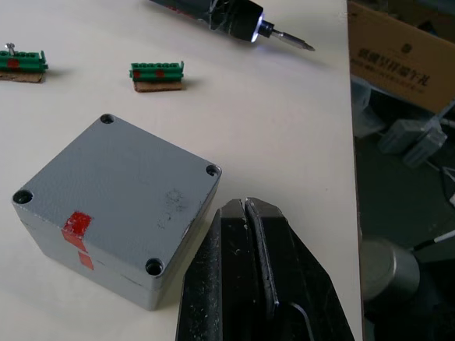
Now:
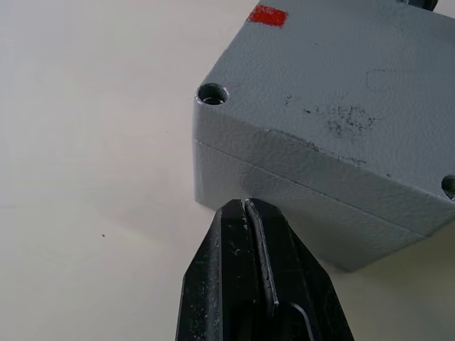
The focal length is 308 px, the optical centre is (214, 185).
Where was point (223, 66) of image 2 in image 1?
[35, 182]
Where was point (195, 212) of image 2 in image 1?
[46, 264]
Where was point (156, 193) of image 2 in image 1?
[16, 254]
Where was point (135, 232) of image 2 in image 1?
out of view
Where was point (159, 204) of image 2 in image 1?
[18, 261]
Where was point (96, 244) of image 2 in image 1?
out of view
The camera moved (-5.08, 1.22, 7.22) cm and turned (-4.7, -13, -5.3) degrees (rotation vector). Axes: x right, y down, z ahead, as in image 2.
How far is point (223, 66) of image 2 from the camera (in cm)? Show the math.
In image 1: (35, 182)
Lens distortion: small
With the camera's turn undone = (35, 182) rotated by (4.7, 13, 5.3) degrees = (120, 146)
Parallax in x = 120 - 223 = -103 px
Pixels from centre = 120 - 214 = -94 px
Depth = (focal length * move right - pixels from centre * move ahead) / parallax = (308 * (-5.08) - (-94) * 7.22) / (-103) = (-1564.64 - (-678.68)) / (-103) = -885.96 / (-103) = 8.6 cm
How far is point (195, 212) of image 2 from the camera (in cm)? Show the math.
In image 1: (46, 264)
Lens distortion: small
With the camera's turn undone = (46, 264) rotated by (4.7, 13, 5.3) degrees = (125, 221)
Parallax in x = 125 - 195 = -70 px
Pixels from centre = 125 - 214 = -89 px
Depth = (focal length * move right - pixels from centre * move ahead) / parallax = (308 * (-5.08) - (-89) * 7.22) / (-70) = (-1564.64 - (-642.58)) / (-70) = -922.06 / (-70) = 13.2 cm
